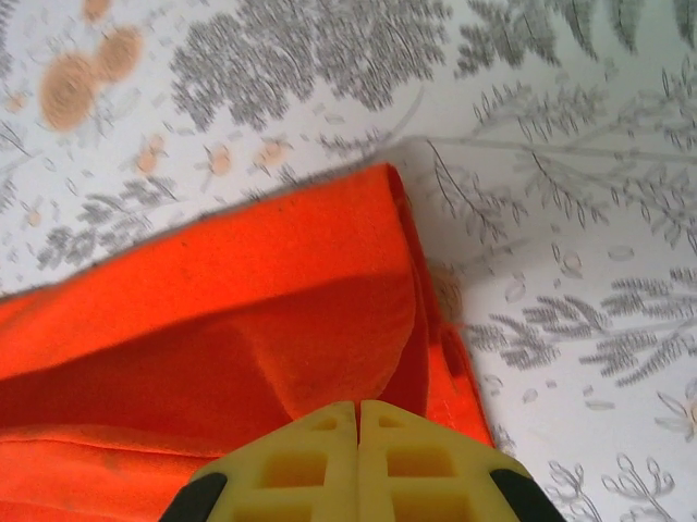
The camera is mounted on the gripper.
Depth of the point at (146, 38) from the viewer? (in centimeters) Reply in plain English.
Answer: Seen from the camera, the point at (146, 38) lies at a depth of 23.2cm.
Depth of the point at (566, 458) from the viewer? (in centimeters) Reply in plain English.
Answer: Seen from the camera, the point at (566, 458) lies at a depth of 15.8cm.
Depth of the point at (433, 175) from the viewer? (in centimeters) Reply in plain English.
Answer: Seen from the camera, the point at (433, 175) lies at a depth of 17.9cm.
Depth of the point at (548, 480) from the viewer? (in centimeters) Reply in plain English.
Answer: Seen from the camera, the point at (548, 480) lies at a depth of 15.9cm.
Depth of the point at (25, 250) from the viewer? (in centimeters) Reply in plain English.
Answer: Seen from the camera, the point at (25, 250) lies at a depth of 25.5cm.
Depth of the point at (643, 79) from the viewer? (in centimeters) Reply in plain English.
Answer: Seen from the camera, the point at (643, 79) lies at a depth of 15.5cm.
